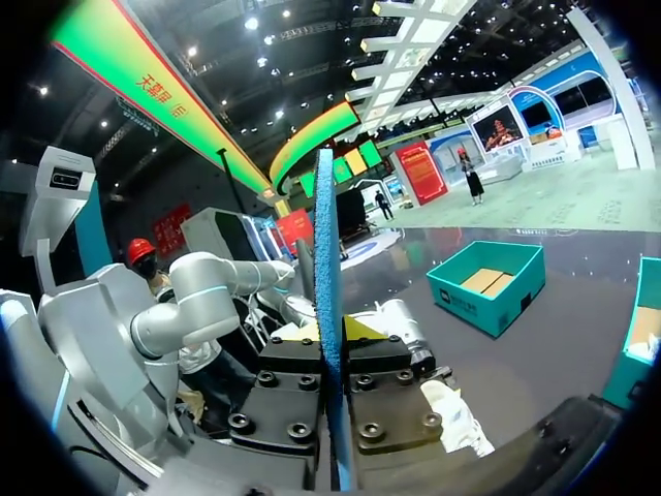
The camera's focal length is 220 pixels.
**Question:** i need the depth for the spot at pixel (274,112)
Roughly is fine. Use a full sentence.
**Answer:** In camera coordinates, the spot at pixel (274,112) has a depth of 6.3 m.

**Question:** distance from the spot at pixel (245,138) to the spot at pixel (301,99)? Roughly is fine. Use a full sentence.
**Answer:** The segment joining the spot at pixel (245,138) and the spot at pixel (301,99) has a length of 2.4 m.

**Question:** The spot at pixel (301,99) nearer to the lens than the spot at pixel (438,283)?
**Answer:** Nope.

